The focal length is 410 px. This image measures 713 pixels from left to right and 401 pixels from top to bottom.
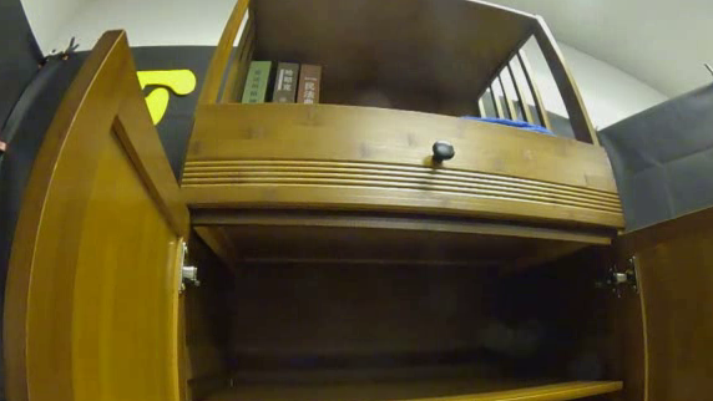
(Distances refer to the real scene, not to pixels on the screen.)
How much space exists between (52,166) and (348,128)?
0.382 metres

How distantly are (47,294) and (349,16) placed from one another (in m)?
0.823

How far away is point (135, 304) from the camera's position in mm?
217

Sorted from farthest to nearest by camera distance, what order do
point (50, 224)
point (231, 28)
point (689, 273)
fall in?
point (231, 28), point (689, 273), point (50, 224)

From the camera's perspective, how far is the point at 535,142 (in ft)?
1.675

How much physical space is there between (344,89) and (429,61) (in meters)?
0.229

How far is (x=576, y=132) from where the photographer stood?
1.964ft

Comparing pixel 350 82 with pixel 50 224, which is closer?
pixel 50 224

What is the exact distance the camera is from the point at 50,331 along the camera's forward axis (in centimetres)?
10.2

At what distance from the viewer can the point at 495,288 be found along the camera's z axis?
2.577 ft

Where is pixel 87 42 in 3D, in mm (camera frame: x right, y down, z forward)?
(-865, -666, 1011)

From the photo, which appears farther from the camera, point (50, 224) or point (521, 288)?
point (521, 288)

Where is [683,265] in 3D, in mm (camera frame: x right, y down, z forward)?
(408, 62, 372)

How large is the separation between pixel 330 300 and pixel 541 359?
1.374 feet

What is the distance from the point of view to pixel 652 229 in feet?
1.372

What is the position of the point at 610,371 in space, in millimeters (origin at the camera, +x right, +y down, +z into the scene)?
(360, 250, 427)

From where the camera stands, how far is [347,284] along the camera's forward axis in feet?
2.445

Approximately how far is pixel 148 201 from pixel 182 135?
2.502 feet

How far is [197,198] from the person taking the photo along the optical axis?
40.4cm

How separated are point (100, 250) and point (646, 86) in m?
2.853

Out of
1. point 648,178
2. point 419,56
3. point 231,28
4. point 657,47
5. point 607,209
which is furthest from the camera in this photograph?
point 657,47

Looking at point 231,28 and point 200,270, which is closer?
point 200,270

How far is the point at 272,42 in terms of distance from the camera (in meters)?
0.829
